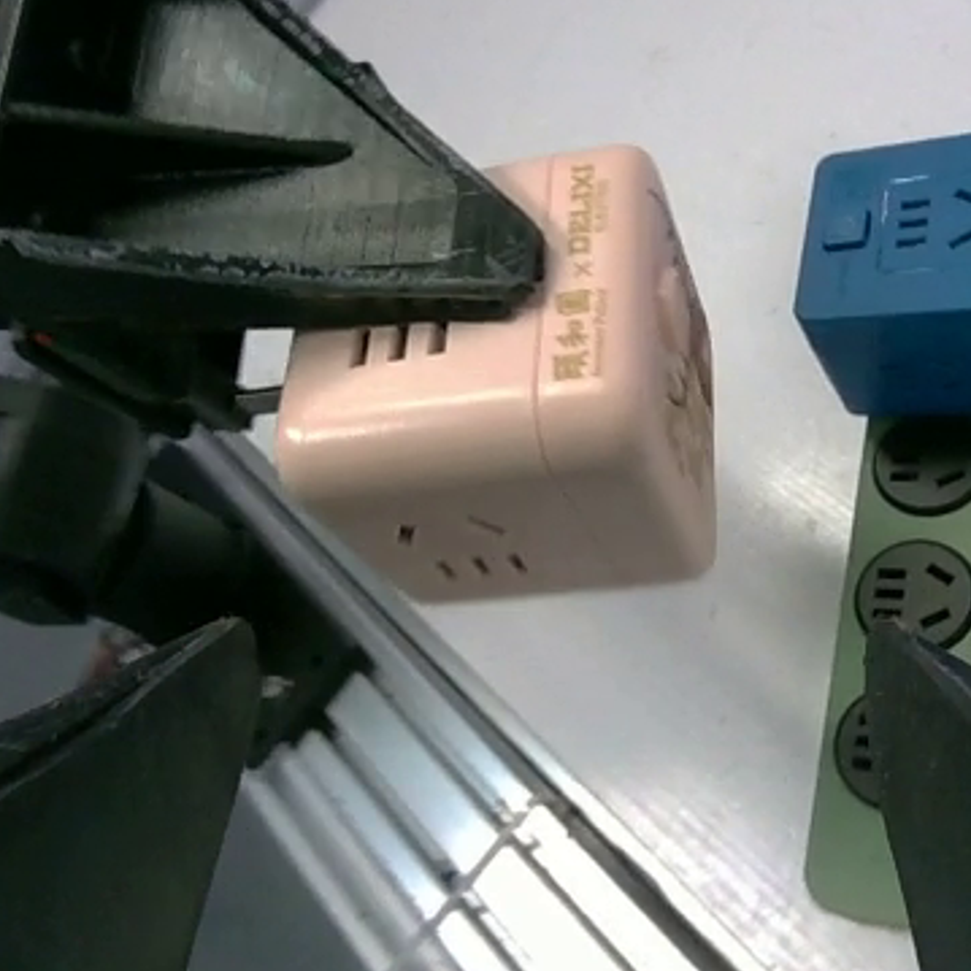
If you spun the picture half a turn, which of the green power strip near 939,485 or the small bright blue boxy plug near 923,269 would sit lower in the frame?
A. the green power strip
B. the small bright blue boxy plug
-> B. the small bright blue boxy plug
To move the green power strip near 939,485 farther from the middle of the picture, which way would it have to go, right or left?
A. right
B. left
-> A. right
Is less or more of the green power strip near 939,485 found on the photo's left half than on its right half?
A. more
B. less
-> B. less
Sorting by position in the frame with the lowest in the image listed first, which of the green power strip near 939,485 or the small bright blue boxy plug near 923,269 comes first?
A. the green power strip
B. the small bright blue boxy plug
-> A. the green power strip
